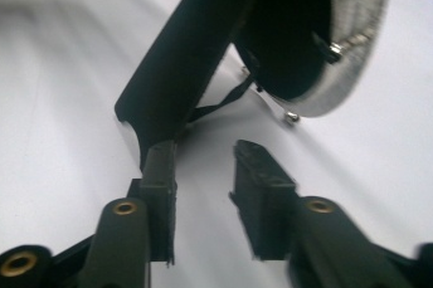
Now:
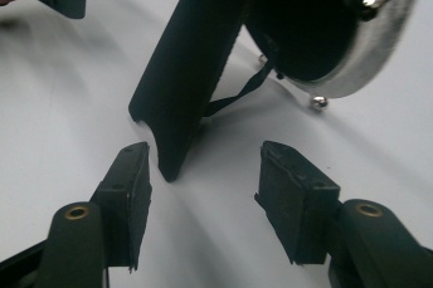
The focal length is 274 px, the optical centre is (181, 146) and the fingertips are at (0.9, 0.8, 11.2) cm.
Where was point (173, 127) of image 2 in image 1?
[157, 131]
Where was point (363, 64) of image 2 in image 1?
[329, 94]
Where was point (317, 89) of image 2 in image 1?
[291, 107]
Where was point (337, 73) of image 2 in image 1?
[308, 97]
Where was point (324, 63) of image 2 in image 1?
[297, 86]
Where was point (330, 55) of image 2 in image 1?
[302, 81]
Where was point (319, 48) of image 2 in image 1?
[292, 72]
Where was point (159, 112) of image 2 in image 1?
[144, 115]
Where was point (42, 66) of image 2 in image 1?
[35, 55]
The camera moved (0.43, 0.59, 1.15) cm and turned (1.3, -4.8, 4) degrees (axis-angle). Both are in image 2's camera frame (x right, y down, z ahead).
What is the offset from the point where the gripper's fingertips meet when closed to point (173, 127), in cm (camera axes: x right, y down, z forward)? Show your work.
Same point in image 1: (157, 131)
Lens distortion: small
With the camera's turn undone = (157, 131) rotated by (-1.3, 4.8, -4) degrees = (179, 138)
Disparity in y = 138 − 127 = 11 px
Pixels from centre = 138 − 146 = -8 px
Depth = (focal length × move down − pixels from centre × move ahead) ÷ disparity = (274 × 0.59 − (-8) × 1.15) ÷ 11 = (161.66 − (-9.2)) ÷ 11 = 170.86 ÷ 11 = 15.5 cm
Right of the camera = (x − centre x) × depth ÷ focal length = (173 − 181) × 15.5 ÷ 274 = -0.5 cm
Down from the camera = (y − centre y) × depth ÷ focal length = (127 − 146) × 15.5 ÷ 274 = -1.1 cm
Offset = (right, down, depth) − fingertips = (-0.5, -1.1, 15.5) − (0.9, 0.8, 11.2) = (-1.4, -1.9, 4.3) cm
Would the fingertips close on that exact spot? no
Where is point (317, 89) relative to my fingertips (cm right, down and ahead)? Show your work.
Same point in image 1: (291, 107)
Lens distortion: small
With the camera's turn undone = (291, 107) rotated by (-1.3, 4.8, -4) degrees = (315, 103)
Disparity in y = 103 − 89 = 14 px
Pixels from centre = 103 − 146 = -43 px
Depth = (focal length × move down − pixels from centre × move ahead) ÷ disparity = (274 × 0.59 − (-43) × 1.15) ÷ 14 = (161.66 − (-49.45)) ÷ 14 = 211.11 ÷ 14 = 15.1 cm
Right of the camera = (x − centre x) × depth ÷ focal length = (317 − 181) × 15.1 ÷ 274 = 7.5 cm
Down from the camera = (y − centre y) × depth ÷ focal length = (89 − 146) × 15.1 ÷ 274 = -3.1 cm
Offset = (right, down, depth) − fingertips = (7.5, -3.1, 15.1) − (0.9, 0.8, 11.2) = (6.6, -3.9, 3.9) cm
Would the fingertips close on that exact spot? no
